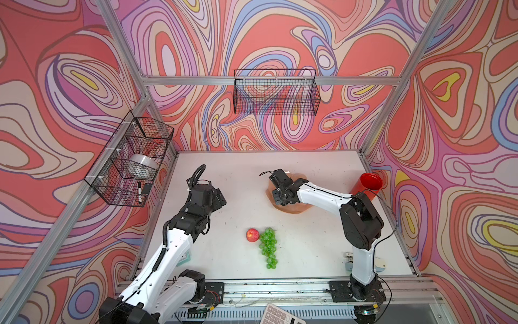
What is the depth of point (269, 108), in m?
1.08
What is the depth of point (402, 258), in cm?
84.3
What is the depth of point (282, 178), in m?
0.76
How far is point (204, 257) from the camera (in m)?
0.85
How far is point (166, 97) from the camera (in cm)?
99.0
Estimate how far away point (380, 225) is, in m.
0.54
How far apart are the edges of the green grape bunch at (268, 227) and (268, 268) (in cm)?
15.9
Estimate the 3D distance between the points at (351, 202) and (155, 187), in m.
0.96
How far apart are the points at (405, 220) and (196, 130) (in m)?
1.17
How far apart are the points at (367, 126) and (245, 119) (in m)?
0.72
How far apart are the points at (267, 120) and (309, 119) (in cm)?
23.7
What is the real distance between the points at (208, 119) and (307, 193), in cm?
73.9
